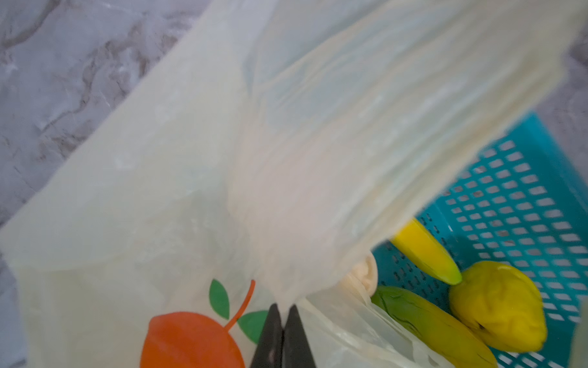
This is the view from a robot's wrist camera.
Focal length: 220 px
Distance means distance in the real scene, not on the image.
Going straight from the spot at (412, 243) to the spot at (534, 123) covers 13 centimetres.
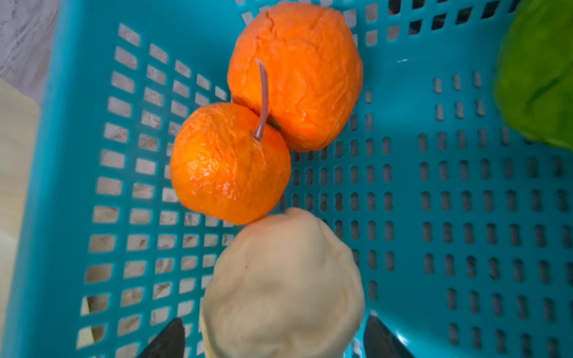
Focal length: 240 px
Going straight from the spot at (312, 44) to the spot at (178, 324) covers 11 centimetres.
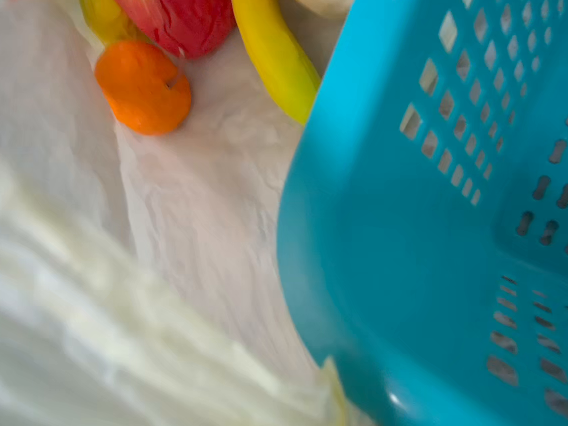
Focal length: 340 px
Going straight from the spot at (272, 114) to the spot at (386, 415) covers 17 centimetres.
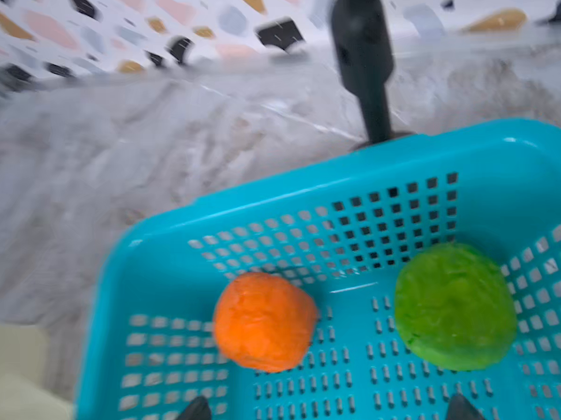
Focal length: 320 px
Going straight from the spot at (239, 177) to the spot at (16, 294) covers 28 centimetres.
